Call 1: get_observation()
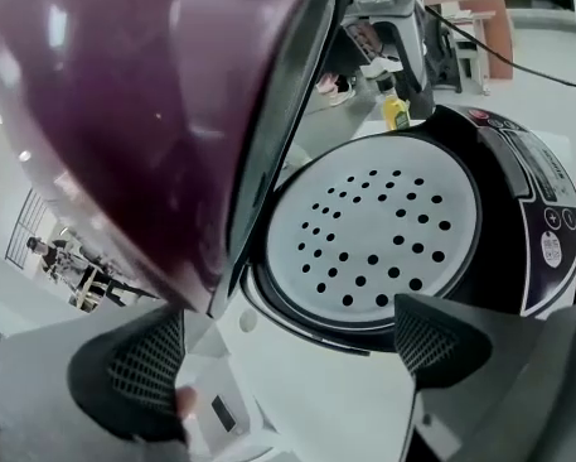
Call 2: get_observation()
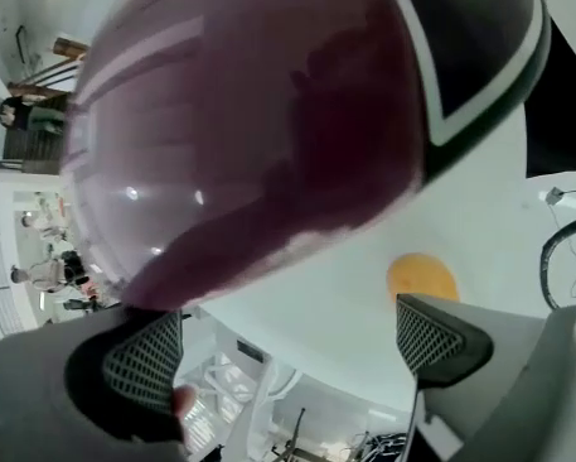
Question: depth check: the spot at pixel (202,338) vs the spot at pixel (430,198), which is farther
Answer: The spot at pixel (202,338).

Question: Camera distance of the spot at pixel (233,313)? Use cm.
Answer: 38.2 cm.

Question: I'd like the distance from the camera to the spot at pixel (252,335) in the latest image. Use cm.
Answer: 36.0 cm.

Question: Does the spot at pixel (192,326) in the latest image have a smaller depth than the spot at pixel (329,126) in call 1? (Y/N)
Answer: Y.

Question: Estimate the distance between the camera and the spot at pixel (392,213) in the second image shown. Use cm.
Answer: 21.1 cm.

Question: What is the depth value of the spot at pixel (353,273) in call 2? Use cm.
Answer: 24.4 cm.

